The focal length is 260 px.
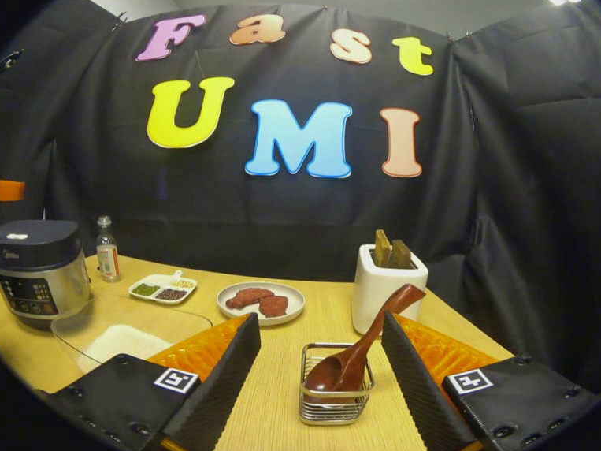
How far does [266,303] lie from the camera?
541 mm

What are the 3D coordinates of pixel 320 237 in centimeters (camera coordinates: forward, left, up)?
(83.3, -6.8, -4.6)

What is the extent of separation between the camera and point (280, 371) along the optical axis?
330mm

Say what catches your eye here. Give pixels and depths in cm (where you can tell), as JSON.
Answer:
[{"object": "bottle", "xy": [107, 250]}, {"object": "cooker", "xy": [42, 269]}, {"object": "wooden spoon", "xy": [365, 348], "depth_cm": 24.8}, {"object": "wire chopstick holder", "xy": [333, 396]}, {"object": "wooden table", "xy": [281, 427]}]

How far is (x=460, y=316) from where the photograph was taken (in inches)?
19.23

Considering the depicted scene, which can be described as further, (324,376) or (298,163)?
(298,163)

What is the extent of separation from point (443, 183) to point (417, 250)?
315mm

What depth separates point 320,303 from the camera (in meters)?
0.592

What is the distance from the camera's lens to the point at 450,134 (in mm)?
823

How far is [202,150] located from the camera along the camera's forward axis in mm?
762

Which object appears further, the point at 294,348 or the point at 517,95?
the point at 517,95

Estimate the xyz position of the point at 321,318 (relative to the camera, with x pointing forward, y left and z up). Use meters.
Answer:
(0.511, -0.042, -0.231)

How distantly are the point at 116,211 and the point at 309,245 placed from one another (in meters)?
0.730

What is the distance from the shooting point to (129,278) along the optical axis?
1.966 feet

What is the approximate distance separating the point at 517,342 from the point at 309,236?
90.9 cm

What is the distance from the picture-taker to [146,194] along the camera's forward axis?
755 mm

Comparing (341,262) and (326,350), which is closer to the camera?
(326,350)

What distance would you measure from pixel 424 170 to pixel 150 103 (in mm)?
1084
